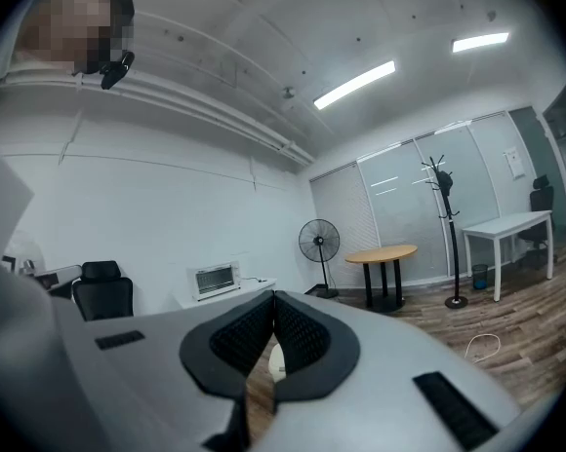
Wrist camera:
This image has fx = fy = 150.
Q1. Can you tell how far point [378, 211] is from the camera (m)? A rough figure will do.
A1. Looks like 2.28 metres.

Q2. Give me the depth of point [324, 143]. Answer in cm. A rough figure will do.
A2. It's 280 centimetres away.

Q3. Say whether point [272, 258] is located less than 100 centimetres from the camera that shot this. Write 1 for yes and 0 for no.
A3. 0

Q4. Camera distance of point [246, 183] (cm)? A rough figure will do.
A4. 213 centimetres from the camera.

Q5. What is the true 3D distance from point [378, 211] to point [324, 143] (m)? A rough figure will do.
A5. Somewhere around 1.75 metres.

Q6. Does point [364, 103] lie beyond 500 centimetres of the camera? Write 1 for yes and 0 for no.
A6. 0

